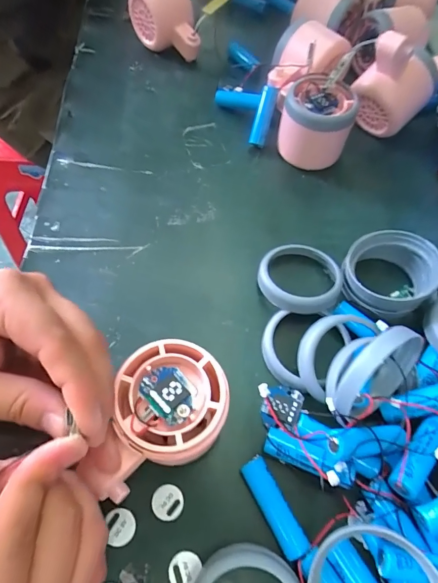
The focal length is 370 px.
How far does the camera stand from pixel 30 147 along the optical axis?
64.3 centimetres

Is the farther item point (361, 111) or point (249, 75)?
point (249, 75)

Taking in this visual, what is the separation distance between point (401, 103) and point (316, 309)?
0.200 meters

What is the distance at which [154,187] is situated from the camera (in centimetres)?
30.9

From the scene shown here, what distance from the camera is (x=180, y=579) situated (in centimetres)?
18.6

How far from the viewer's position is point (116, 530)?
0.195 m

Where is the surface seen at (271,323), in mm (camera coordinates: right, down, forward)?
(35, 21, 246)

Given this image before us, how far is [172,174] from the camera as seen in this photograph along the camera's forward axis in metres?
0.318

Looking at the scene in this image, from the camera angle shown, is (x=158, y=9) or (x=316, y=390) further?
(x=158, y=9)

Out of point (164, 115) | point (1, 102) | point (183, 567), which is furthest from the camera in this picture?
point (1, 102)

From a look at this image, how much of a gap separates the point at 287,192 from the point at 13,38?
1.577 ft

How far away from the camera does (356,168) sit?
1.098 feet

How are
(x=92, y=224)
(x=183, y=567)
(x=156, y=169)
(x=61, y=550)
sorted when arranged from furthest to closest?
(x=156, y=169), (x=92, y=224), (x=183, y=567), (x=61, y=550)

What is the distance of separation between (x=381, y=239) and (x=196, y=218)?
14.0 cm

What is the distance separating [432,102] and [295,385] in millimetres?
323

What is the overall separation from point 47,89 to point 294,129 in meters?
0.422

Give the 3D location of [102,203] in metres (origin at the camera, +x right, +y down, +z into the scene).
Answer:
(-0.094, -0.071, 0.302)

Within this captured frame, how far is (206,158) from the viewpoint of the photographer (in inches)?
12.96

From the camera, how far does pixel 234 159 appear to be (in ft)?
1.077

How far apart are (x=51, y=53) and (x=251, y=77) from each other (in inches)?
13.38

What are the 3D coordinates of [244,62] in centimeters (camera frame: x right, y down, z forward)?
(2.6, -24.2, 39.4)

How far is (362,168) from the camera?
0.332 metres

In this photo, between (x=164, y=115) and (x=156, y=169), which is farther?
(x=164, y=115)
